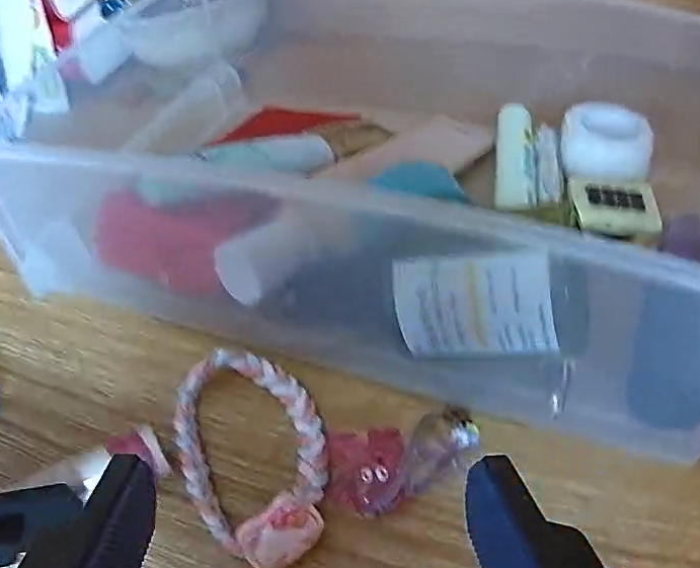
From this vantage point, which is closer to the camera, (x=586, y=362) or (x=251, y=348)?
(x=586, y=362)

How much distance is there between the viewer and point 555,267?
12.7 centimetres

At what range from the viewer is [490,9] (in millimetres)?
241

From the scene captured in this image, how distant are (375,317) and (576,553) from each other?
0.310 ft

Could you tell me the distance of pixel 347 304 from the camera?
0.551ft

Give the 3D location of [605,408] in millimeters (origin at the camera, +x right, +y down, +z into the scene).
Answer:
(69, 33, 157)

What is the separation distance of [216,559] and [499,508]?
9.2cm

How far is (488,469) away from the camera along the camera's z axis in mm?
106

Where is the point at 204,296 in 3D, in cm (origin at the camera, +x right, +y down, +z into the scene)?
(-4.6, 0.4, 19.3)

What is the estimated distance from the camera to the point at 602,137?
9.01 inches

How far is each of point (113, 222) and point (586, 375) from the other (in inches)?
5.57

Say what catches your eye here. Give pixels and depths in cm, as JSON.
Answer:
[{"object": "pink charm", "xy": [368, 479], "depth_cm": 16.6}, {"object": "label", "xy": [476, 306], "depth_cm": 14.8}]

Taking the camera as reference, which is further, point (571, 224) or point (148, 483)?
point (571, 224)

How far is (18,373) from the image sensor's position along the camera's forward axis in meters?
0.21

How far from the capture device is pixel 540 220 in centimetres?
21.5

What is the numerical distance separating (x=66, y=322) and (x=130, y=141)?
3.56 inches

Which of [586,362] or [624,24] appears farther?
[624,24]

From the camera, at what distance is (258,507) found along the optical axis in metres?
0.17
